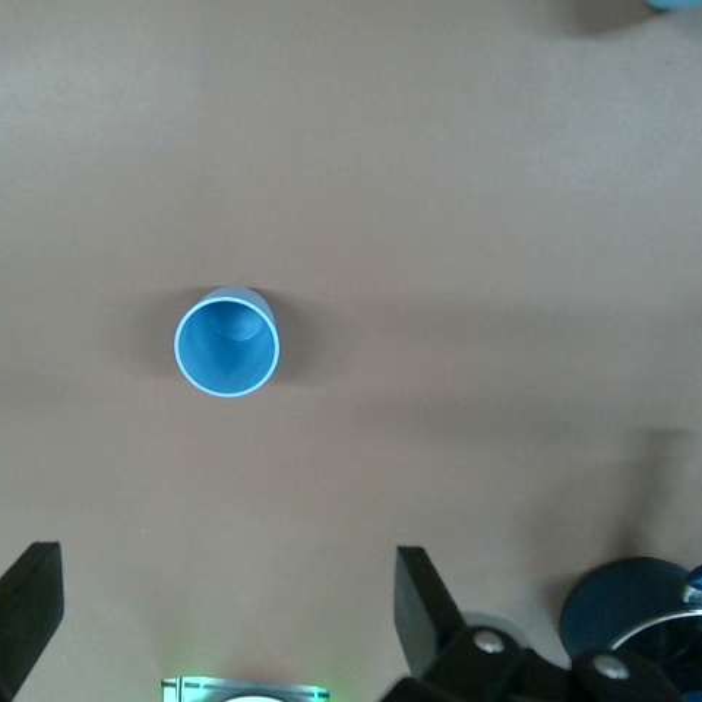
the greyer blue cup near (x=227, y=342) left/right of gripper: left
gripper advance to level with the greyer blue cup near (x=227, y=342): 14.3 inches
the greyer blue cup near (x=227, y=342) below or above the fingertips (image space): above
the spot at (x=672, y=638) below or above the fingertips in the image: below
